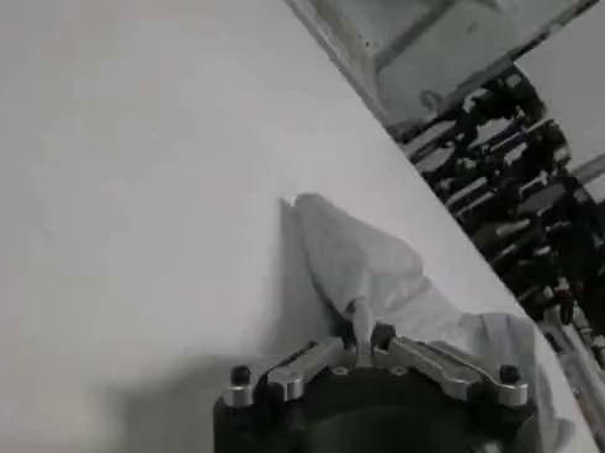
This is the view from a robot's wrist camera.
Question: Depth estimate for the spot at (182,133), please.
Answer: 220 mm

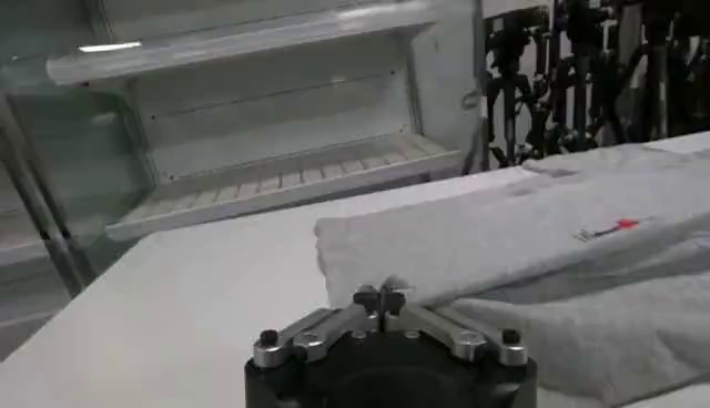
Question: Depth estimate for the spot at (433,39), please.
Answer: 1004 mm

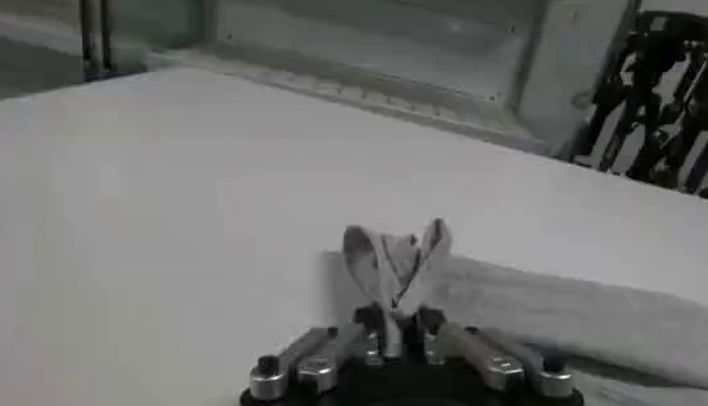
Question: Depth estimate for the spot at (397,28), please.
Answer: 1247 mm

